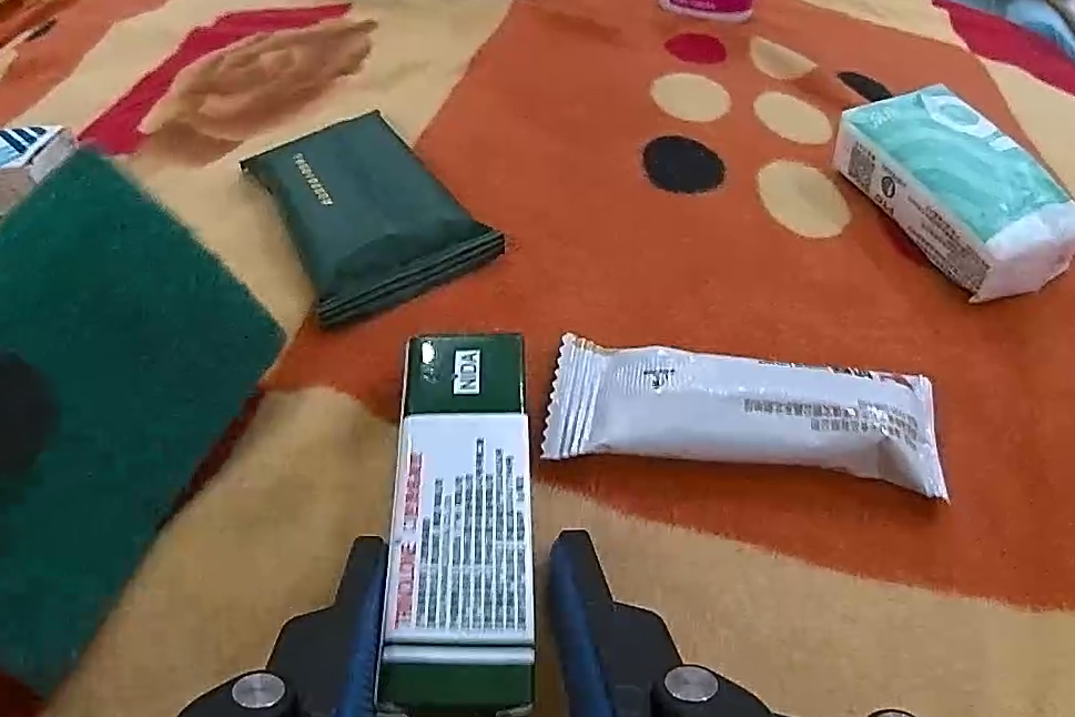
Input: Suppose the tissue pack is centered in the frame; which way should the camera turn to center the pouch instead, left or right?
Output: left
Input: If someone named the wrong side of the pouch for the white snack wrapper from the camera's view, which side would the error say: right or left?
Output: left
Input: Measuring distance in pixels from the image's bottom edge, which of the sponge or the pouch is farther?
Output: the pouch
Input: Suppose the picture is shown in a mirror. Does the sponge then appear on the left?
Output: no
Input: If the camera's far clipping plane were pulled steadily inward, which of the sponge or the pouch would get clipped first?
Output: the pouch
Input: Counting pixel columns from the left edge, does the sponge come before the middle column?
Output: yes
